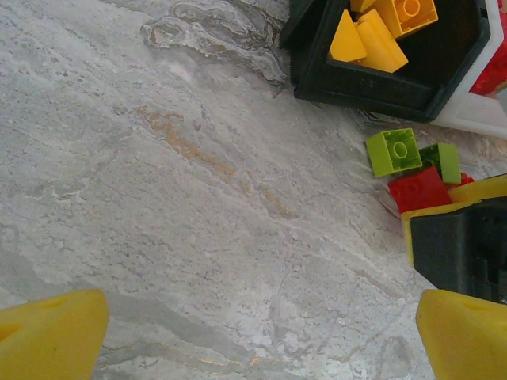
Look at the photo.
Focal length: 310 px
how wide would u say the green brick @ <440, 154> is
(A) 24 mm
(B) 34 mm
A

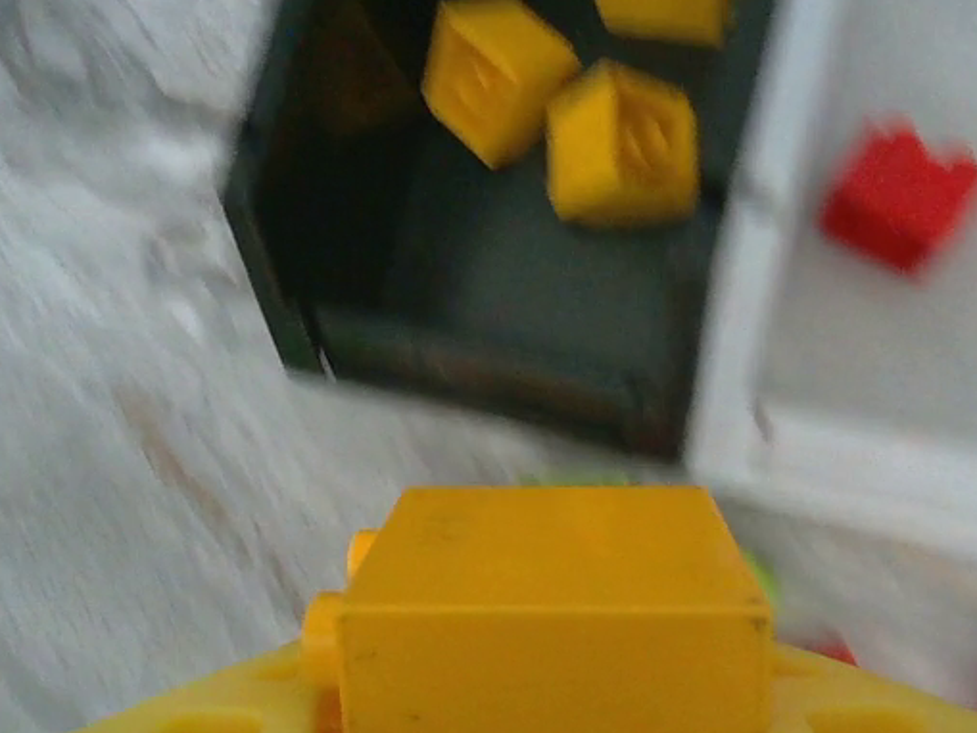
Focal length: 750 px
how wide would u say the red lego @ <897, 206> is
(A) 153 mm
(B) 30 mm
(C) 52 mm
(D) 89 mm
B

